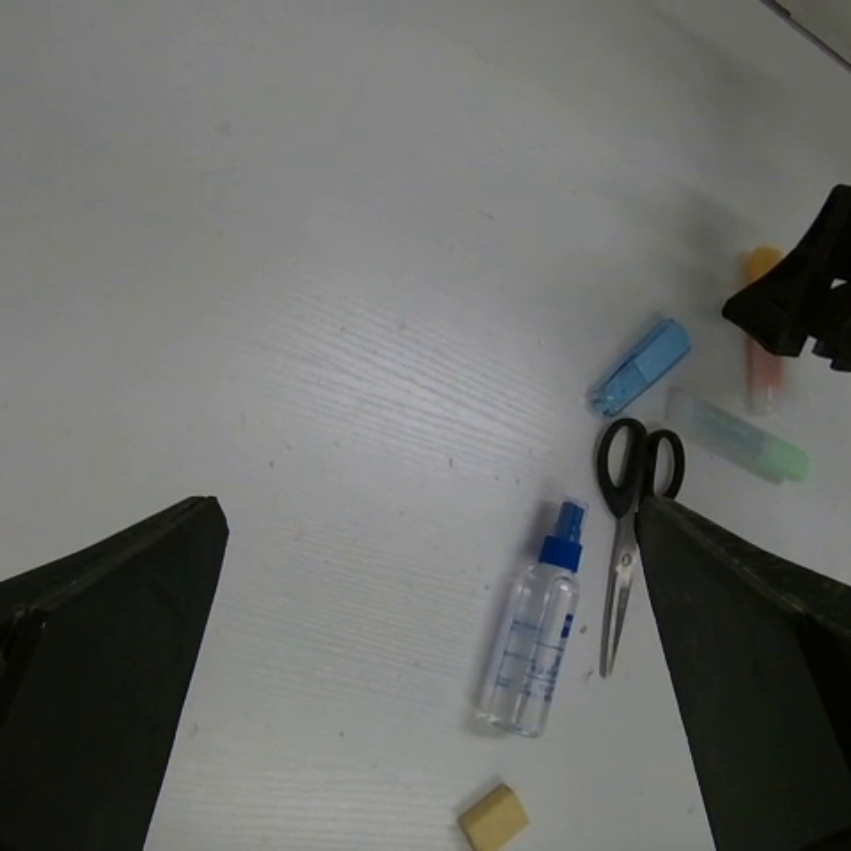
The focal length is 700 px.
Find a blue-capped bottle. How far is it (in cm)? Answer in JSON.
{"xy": [520, 678], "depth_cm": 37.0}
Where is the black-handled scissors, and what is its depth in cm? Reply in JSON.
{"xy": [623, 491], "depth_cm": 42.5}
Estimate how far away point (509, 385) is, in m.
0.403
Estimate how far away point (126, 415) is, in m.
0.316
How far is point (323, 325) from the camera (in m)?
0.359
